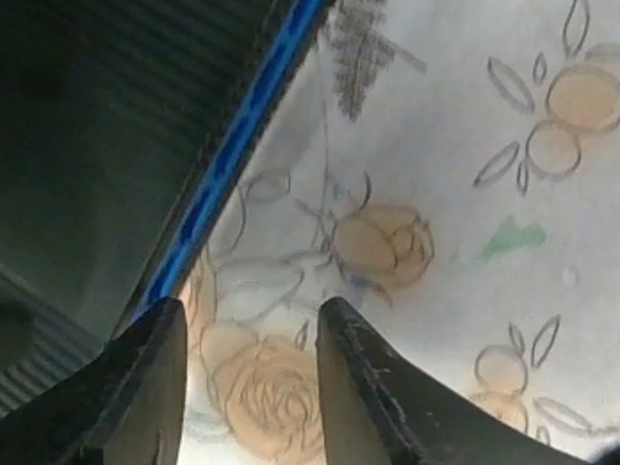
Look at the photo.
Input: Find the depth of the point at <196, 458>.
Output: 6.6 inches
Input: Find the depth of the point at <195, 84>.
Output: 4.9 inches
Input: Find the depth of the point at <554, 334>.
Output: 5.6 inches
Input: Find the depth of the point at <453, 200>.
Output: 5.7 inches
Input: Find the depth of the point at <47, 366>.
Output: 5.6 inches
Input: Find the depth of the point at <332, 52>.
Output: 5.7 inches
